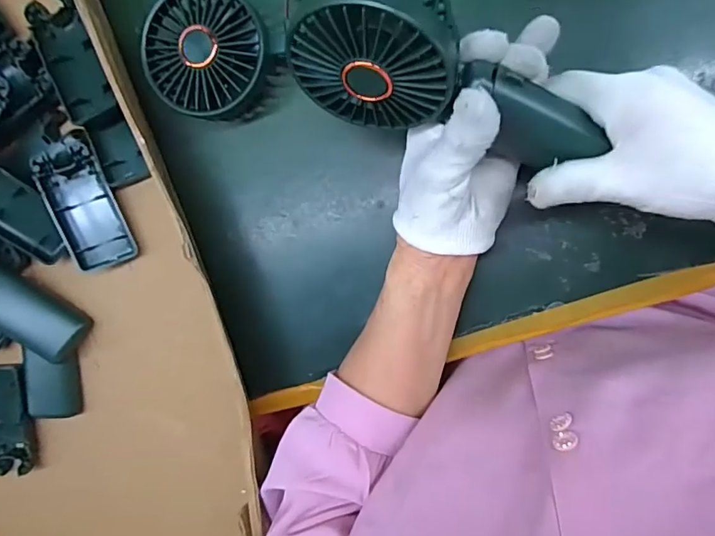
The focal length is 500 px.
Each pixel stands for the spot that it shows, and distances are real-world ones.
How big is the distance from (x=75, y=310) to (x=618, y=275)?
1.374 feet

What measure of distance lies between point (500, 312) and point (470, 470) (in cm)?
12.9

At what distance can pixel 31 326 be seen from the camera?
40.1 centimetres

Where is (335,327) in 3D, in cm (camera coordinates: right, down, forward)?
(-1.7, 4.7, 39.1)

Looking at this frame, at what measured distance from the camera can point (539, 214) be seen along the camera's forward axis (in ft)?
1.142

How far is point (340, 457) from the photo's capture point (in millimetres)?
324

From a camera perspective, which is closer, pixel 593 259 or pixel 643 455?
pixel 643 455

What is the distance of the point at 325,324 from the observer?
0.393 meters

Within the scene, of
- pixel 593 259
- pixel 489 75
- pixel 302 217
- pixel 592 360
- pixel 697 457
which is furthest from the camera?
pixel 302 217

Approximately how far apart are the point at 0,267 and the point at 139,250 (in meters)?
0.115

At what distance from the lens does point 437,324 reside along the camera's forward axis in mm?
333

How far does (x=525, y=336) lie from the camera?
1.192ft

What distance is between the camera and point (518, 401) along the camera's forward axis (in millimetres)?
300

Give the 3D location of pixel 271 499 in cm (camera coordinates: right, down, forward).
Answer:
(-6.1, 16.6, 36.1)

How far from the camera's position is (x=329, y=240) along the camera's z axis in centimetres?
38.4

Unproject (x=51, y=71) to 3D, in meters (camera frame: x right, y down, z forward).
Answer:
(-0.224, -0.145, 0.380)

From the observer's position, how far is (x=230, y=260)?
1.309ft

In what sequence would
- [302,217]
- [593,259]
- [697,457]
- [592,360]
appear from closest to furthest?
1. [697,457]
2. [592,360]
3. [593,259]
4. [302,217]

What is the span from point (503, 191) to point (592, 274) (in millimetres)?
97

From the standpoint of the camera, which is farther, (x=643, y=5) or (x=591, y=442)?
(x=643, y=5)

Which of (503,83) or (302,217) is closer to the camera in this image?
(503,83)

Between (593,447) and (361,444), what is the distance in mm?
144

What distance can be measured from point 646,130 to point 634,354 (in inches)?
5.43
